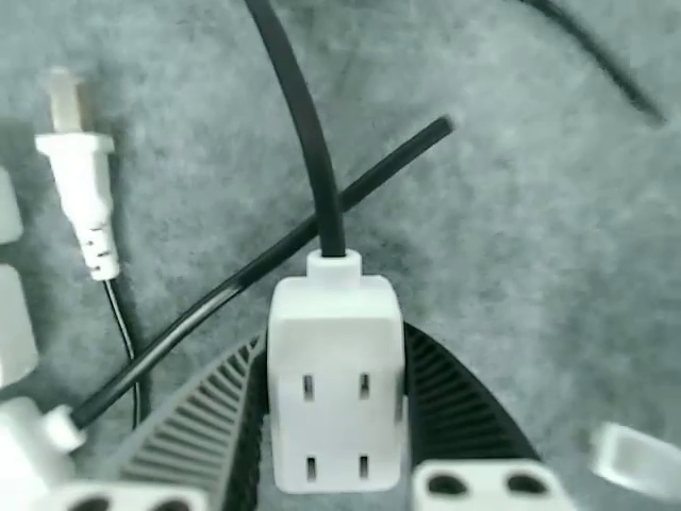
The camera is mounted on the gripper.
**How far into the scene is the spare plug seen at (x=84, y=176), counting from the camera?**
10.6 cm

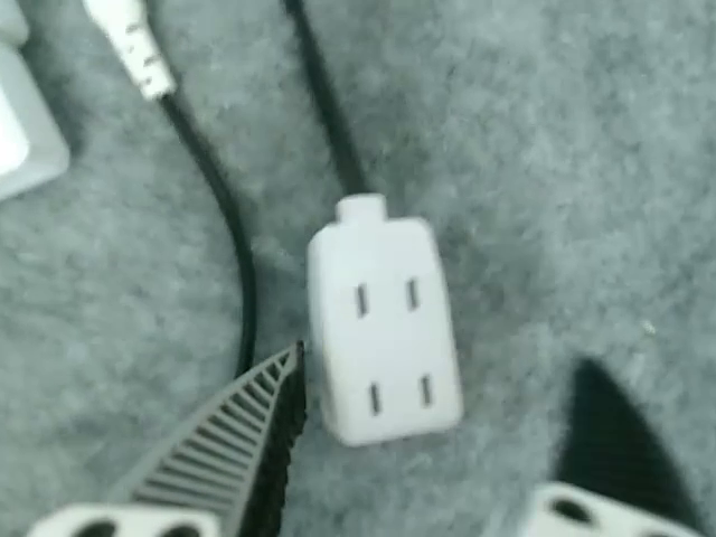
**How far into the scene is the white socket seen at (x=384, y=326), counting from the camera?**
11.7 cm

